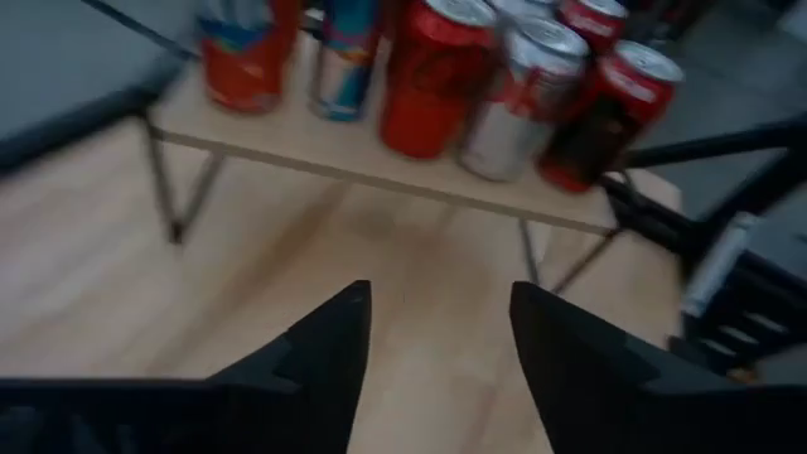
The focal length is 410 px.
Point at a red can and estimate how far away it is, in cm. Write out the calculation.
Pixel: (441, 67)
Edge pixels: (387, 71), (485, 83)
Size in pixels = √((485 − 387)² + (83 − 71)²) = 99 px
Actual size ≈ 7.6 cm
Distance from the camera = focal length × actual size ÷ size in pixels = 410 × 7.6 ÷ 99 = 31.5 cm
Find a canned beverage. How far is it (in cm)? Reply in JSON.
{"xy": [351, 23], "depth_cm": 29.0}
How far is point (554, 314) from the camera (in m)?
0.083
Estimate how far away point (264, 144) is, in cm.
32.4
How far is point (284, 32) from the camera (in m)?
0.295
